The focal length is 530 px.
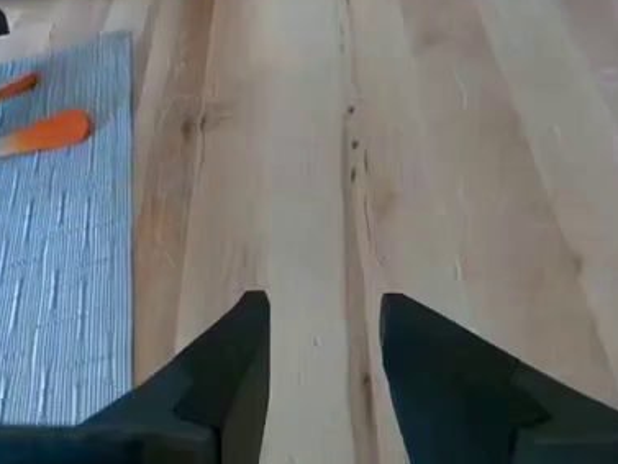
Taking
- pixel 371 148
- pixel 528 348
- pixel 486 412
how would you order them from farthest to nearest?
pixel 371 148 → pixel 528 348 → pixel 486 412

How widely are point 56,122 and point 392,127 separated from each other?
21.7 cm

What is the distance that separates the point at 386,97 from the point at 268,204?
0.312 feet

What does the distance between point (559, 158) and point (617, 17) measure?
0.113 m

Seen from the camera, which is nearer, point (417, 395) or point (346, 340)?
point (417, 395)

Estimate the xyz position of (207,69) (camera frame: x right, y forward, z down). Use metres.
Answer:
(-0.068, 0.350, -0.108)

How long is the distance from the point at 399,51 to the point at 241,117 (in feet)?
0.342

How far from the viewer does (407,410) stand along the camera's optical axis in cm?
9.2

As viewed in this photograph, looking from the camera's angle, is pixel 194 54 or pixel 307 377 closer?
pixel 307 377

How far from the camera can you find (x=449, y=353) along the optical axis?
80 mm

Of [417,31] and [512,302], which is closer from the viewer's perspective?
[512,302]

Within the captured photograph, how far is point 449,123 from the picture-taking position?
28.8 cm

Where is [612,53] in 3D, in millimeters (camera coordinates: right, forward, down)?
(164, 295, -97)

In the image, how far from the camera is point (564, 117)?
0.277m

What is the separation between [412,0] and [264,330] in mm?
323

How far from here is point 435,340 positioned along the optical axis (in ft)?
0.277

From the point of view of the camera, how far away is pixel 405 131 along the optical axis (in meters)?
0.290

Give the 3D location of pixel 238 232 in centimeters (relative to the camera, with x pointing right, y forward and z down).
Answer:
(-3.6, 27.1, 0.0)

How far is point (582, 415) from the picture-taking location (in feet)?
0.205

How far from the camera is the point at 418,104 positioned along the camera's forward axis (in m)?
0.300

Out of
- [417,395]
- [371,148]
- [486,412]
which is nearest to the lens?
[486,412]

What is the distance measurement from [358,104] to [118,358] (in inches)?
7.42

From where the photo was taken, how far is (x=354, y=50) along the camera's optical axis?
335 mm
